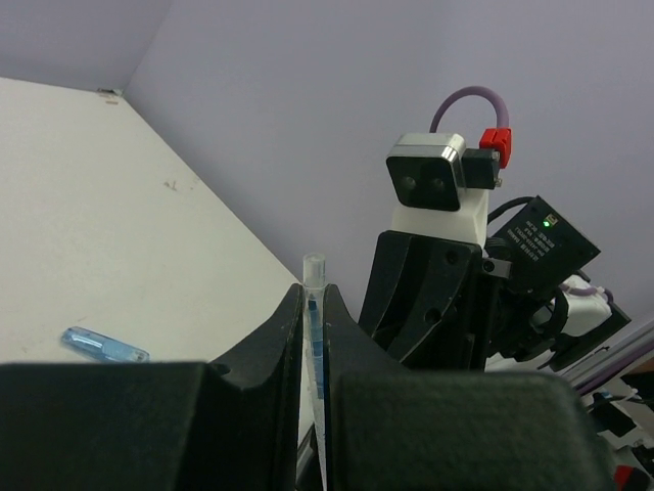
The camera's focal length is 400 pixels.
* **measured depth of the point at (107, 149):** 66 cm
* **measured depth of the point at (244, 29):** 75 cm
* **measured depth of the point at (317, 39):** 71 cm
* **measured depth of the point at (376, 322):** 21 cm
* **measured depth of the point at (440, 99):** 67 cm
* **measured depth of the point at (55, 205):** 50 cm
